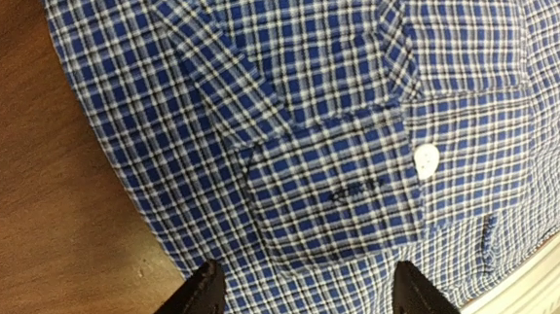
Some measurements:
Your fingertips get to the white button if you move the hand 41 millimetres to the right, 27 millimetres up and 30 millimetres forward.
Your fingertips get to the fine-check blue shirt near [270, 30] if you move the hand 11 millimetres to the left, 69 millimetres up and 30 millimetres forward.
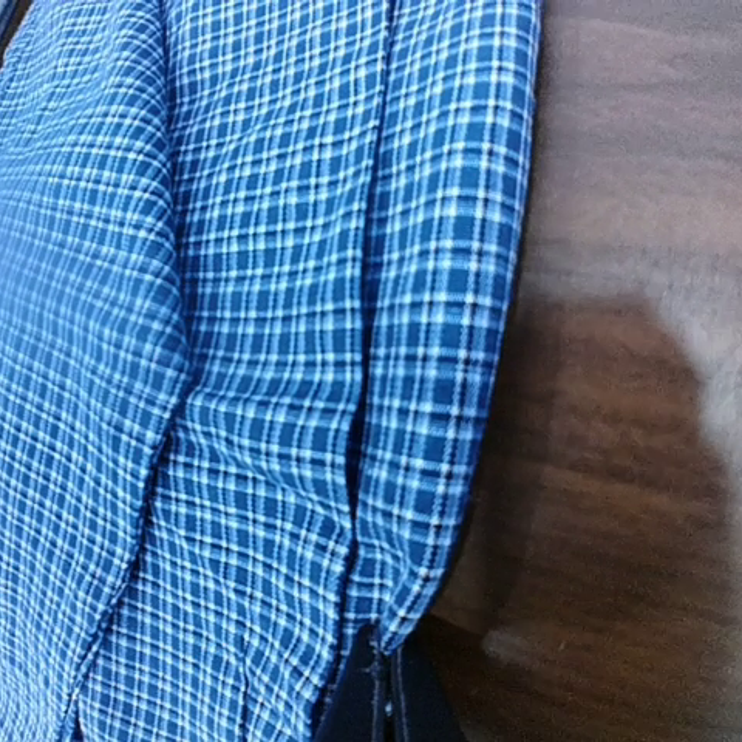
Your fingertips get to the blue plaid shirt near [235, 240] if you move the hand 35 millimetres to the left, 67 millimetres up and 55 millimetres forward.
